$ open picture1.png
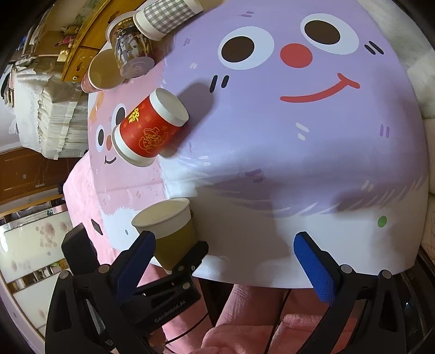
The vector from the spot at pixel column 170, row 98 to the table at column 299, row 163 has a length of 15 cm.
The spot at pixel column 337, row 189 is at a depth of 14 cm.
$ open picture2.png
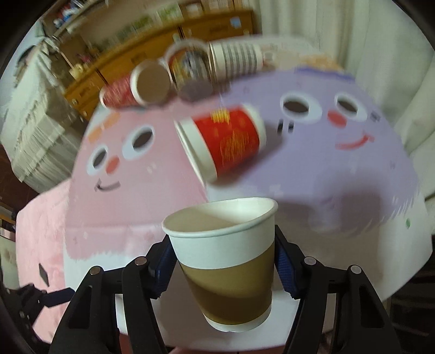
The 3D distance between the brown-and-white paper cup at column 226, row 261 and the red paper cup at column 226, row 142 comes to 12 cm.
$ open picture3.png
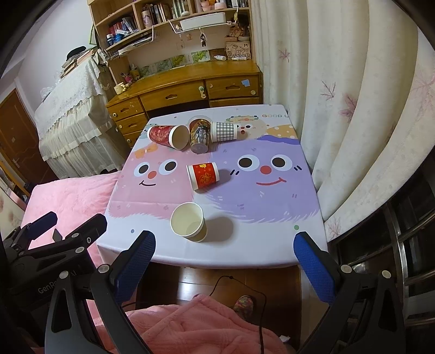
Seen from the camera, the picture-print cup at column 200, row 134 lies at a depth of 56 cm.
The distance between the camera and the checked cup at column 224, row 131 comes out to 58 cm.
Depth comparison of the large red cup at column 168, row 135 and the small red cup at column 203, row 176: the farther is the large red cup.
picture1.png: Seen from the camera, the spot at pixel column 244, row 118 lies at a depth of 17 cm.
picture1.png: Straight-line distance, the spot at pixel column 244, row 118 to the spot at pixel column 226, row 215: 11 cm.
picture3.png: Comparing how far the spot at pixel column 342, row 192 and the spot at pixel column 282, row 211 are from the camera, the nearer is the spot at pixel column 342, row 192.
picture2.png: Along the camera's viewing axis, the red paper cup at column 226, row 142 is 16 cm out.
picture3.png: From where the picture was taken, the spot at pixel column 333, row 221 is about 35 cm away.
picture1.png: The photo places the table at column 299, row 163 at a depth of 15 cm.
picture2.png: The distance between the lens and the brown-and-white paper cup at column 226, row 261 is 6 cm.
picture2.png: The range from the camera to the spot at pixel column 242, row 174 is 20 cm.
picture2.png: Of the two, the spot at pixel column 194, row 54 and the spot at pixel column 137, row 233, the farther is the spot at pixel column 194, row 54.
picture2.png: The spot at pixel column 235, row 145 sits 16 cm from the camera.
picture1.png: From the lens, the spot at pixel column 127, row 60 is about 17 cm away.
